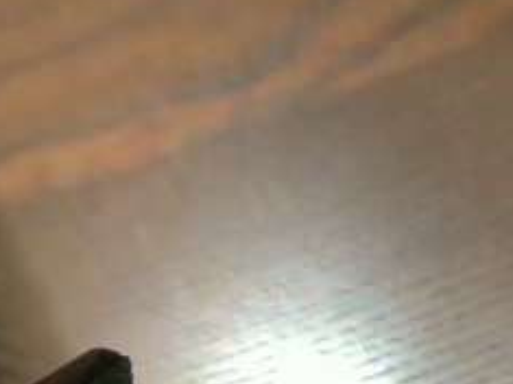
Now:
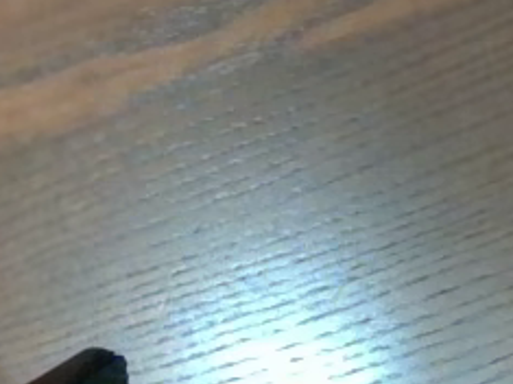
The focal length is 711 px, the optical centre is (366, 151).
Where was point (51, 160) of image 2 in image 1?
[123, 192]
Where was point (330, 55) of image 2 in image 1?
[346, 101]
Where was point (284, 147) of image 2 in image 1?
[311, 175]
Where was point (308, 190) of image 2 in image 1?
[331, 210]
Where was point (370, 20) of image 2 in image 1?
[376, 72]
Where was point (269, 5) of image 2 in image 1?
[296, 63]
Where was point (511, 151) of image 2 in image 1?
[494, 173]
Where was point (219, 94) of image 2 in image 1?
[257, 135]
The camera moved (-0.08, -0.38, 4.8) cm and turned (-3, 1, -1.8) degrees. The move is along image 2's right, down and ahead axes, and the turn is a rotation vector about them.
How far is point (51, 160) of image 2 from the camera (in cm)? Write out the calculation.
Same point in image 1: (123, 192)
Lens distortion: small
With the camera's turn undone = (123, 192) rotated by (3, -1, 1.8) degrees = (109, 147)
Disparity in x = 109 - 51 = 58 px
Pixels from centre = 109 - 366 = -257 px
Depth = (focal length * move right - pixels from centre * move ahead) / disparity = (711 * (-0.08) - (-257) * 4.8) / 58 = (-56.88 - (-1233.6)) / 58 = 1176.72 / 58 = 20.3 cm
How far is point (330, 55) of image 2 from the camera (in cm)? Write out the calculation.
Same point in image 1: (346, 101)
Lens distortion: small
With the camera's turn undone = (346, 101) rotated by (3, -1, 1.8) degrees = (336, 63)
Disparity in y = 63 - 55 = 8 px, too small to triangulate
Estimated depth ≈ 19.6 cm
